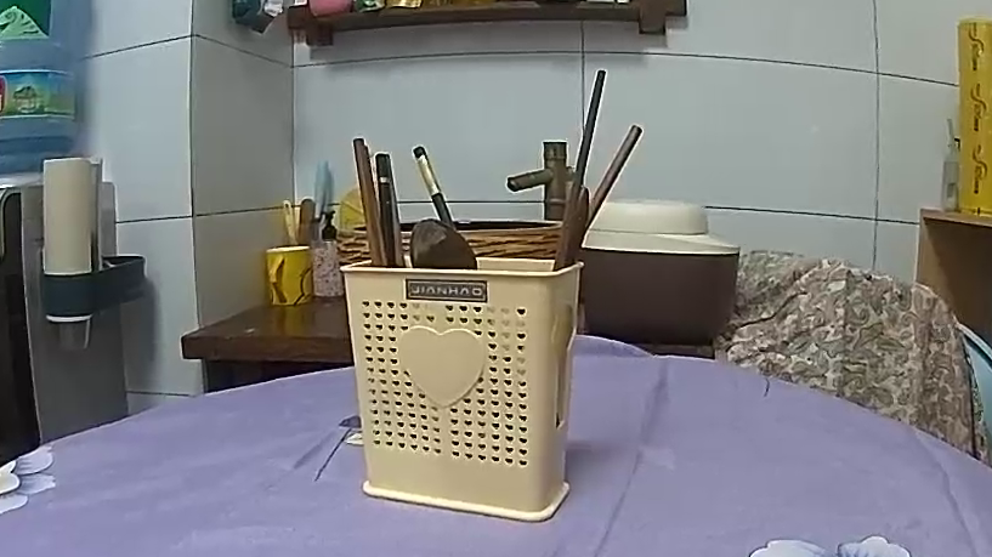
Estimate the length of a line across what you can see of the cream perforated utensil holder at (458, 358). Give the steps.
Actual size ≈ 13.6 cm
Opposite edges: (355, 379), (569, 392)
Apparent size = sqrt((569 - 355)^2 + (392 - 379)^2) = 214 px
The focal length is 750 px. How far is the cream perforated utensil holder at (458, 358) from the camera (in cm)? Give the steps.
Depth = focal length * actual size / apparent size = 750 * 13.6 / 214 = 47.7 cm
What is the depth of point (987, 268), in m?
1.264
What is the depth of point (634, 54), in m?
1.306
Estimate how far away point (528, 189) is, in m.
1.277
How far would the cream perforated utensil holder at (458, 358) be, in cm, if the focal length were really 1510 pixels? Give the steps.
Depth = focal length * actual size / apparent size = 1510 * 13.6 / 214 = 96.0 cm
